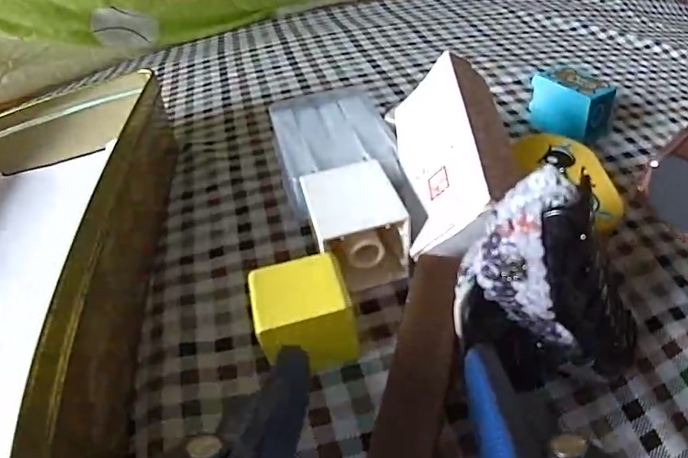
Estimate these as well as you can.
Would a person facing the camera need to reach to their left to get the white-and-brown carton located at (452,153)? yes
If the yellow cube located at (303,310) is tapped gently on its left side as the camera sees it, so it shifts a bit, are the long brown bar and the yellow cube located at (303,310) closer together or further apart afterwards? closer together
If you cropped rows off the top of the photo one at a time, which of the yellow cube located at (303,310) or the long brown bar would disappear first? the yellow cube
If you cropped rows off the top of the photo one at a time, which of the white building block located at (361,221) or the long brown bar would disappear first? the white building block
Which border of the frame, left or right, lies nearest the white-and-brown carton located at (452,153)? right
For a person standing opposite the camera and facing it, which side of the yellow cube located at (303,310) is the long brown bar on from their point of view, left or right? left
